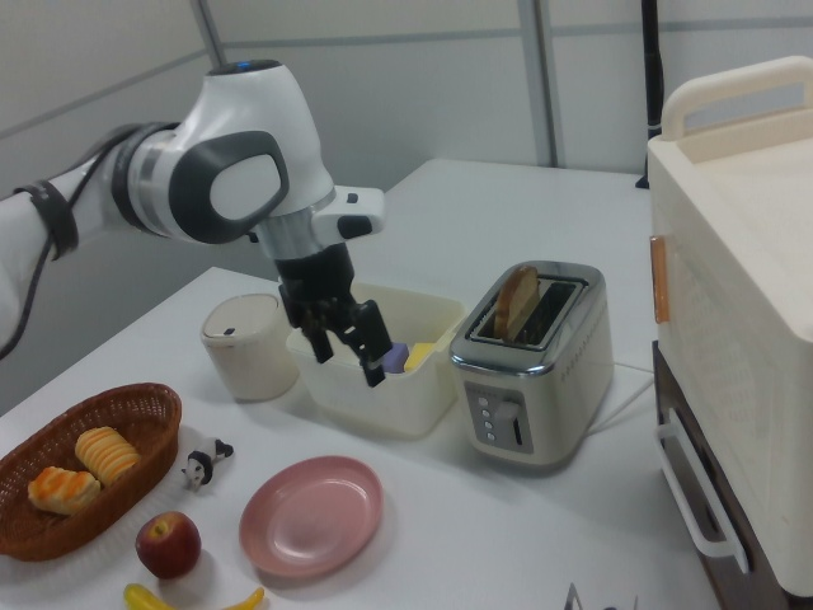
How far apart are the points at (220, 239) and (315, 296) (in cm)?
14.0
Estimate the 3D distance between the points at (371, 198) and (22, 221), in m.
0.31
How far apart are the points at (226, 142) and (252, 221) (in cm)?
7.0
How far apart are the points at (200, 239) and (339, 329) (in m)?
0.20
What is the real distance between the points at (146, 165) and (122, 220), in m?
0.08
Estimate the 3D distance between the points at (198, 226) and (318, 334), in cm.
26.8
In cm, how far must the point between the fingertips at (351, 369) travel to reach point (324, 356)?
4.4
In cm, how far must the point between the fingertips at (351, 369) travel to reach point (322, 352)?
4.5
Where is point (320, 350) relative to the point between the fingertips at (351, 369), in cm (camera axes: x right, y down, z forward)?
-3.6, -2.0, 2.0
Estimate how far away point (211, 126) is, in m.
0.65
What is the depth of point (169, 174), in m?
0.63
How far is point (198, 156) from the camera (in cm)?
62.7
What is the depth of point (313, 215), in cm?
72.6
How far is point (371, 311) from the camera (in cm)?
77.5
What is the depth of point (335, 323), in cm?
80.0
